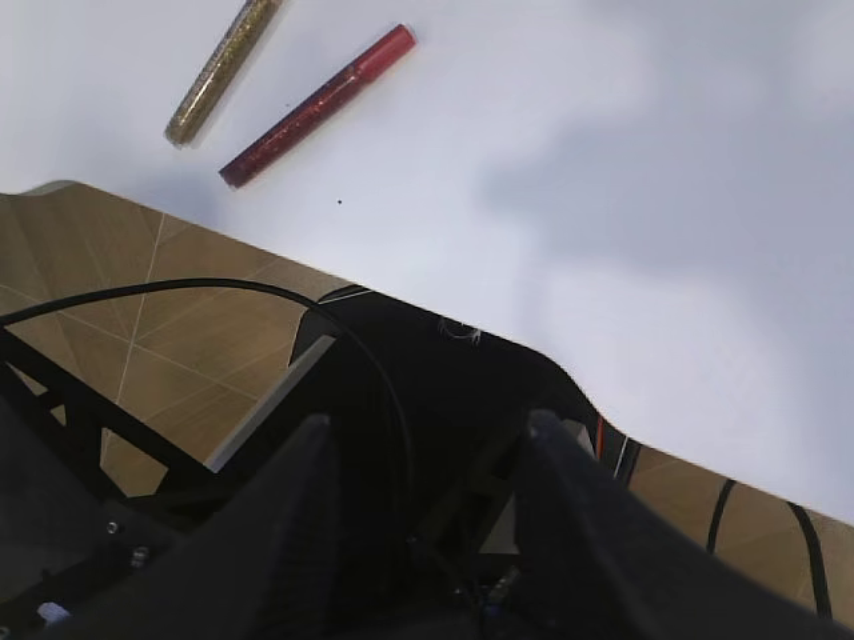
**Horizontal alignment with the red pen requires moving which way, left or right? Tell me briefly.**
Pretty sure it's left.

**How deep is the red pen relative to the fingertips, in the gripper's pointing direction? No need to be exact. Tell me briefly.**
Around 26 cm forward.

**how far is the red pen off the gripper line vertically in the hand cam
No need to be exact. Tell me briefly.**
About 3 cm up.

